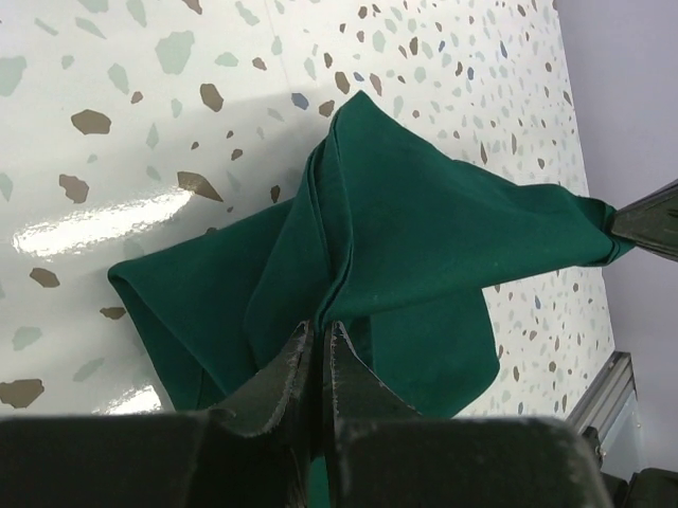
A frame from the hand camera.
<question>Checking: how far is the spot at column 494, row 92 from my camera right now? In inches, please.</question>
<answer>19.6 in.</answer>
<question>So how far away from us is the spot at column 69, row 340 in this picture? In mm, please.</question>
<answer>221 mm.</answer>
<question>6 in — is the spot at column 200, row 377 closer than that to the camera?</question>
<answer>No.</answer>
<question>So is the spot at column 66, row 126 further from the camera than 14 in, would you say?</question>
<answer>No.</answer>
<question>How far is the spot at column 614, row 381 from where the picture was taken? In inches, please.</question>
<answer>28.2 in.</answer>
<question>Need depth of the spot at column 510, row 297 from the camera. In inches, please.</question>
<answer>19.9 in.</answer>
